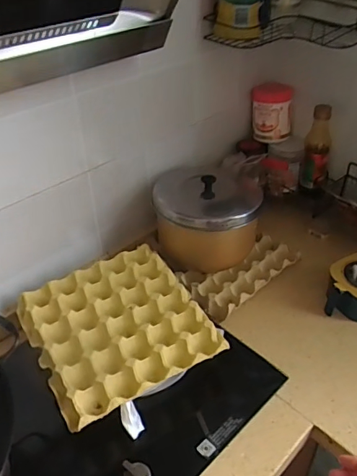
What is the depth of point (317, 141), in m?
1.01
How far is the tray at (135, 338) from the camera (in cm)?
80.7
